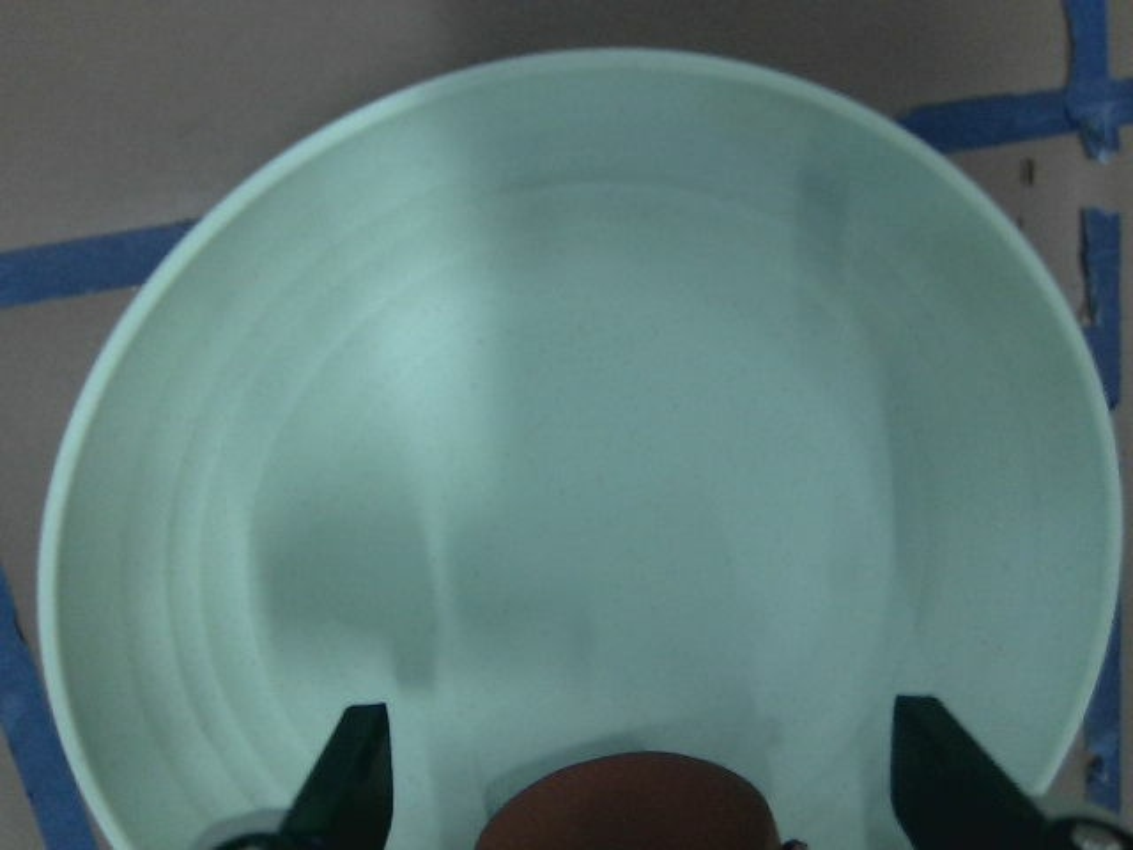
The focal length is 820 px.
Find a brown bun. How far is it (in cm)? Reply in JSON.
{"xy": [627, 810], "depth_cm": 16.7}
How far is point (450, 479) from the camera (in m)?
0.164
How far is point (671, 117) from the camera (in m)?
0.141
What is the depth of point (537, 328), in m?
0.160
